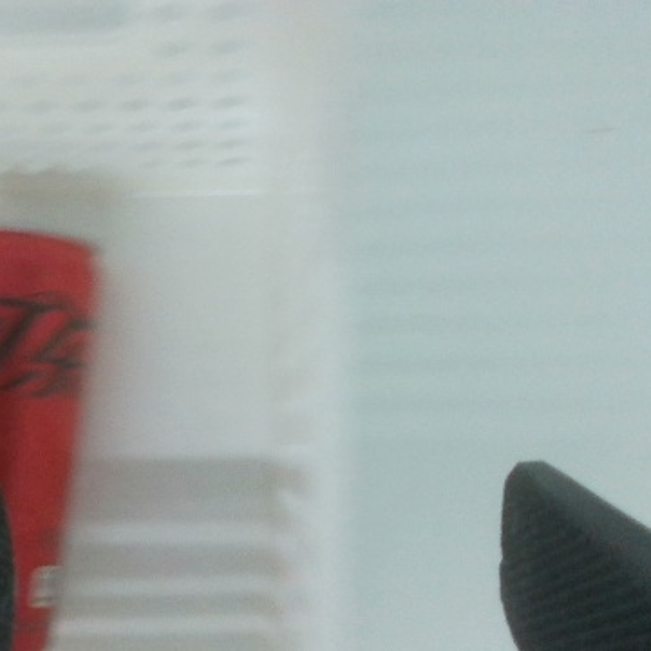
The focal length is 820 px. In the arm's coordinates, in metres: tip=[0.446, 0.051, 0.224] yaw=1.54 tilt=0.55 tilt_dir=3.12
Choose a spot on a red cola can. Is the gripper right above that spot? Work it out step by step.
Red cola can: pixel (17, 277)
Where the gripper would land: (257, 503)
Offset right in the picture ≈ -0.072 m
Offset up in the picture ≈ 0.072 m
Picture right, in the arm's axes = (cos(yaw), sin(yaw)) = (cos(1.54), sin(1.54)) = (0.031, 1.000)
Picture up, in the arm's axes = (-sin(yaw), cos(yaw)) = (-1.000, 0.031)
Move = offset right * picture right + offset up * picture up = -0.072 * (0.031, 1.000) + 0.072 * (-1.000, 0.031) = (-0.074, -0.070) m
Target = tip + move = (0.446, 0.051) + (-0.074, -0.070) = (0.372, -0.019) m
Distance to move = sqrt((-0.074)^2 + (-0.070)^2) = 0.102 m
Lined up (within 0.02 m)? 0.102 >= 0.02, so no
